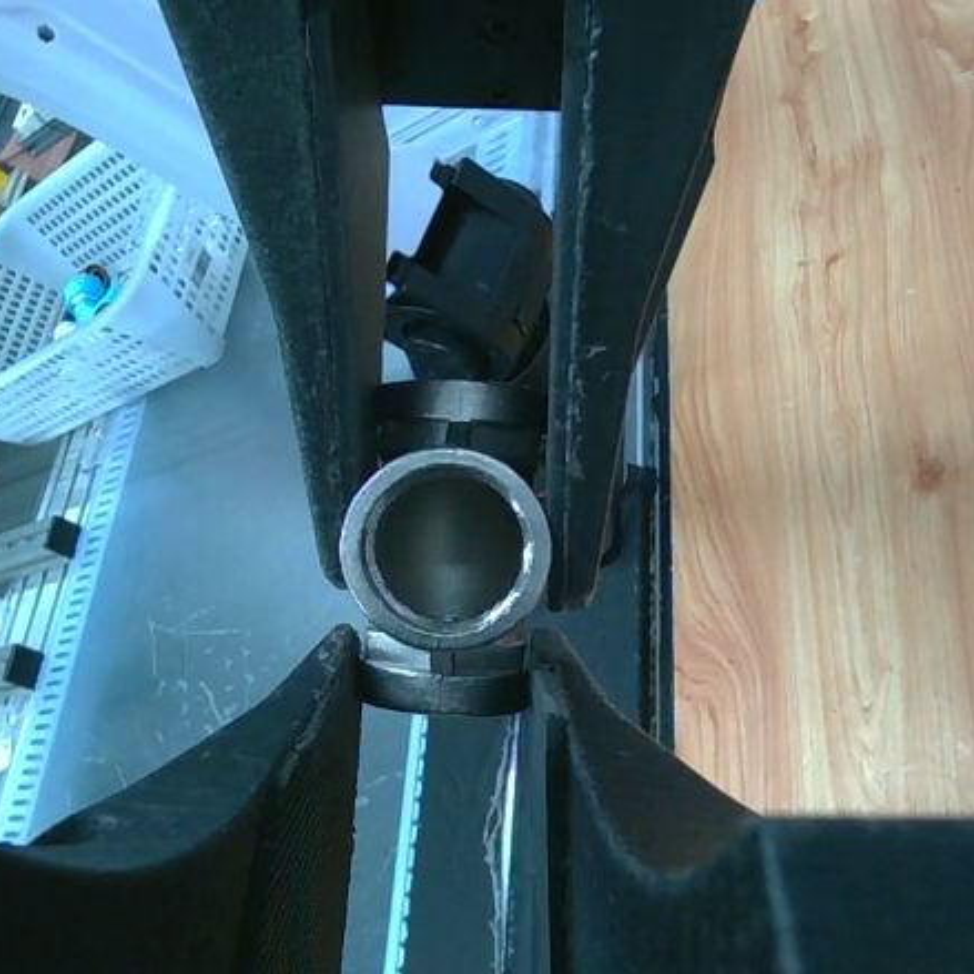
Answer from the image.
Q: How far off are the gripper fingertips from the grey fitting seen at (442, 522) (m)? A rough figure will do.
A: 0.03 meters.
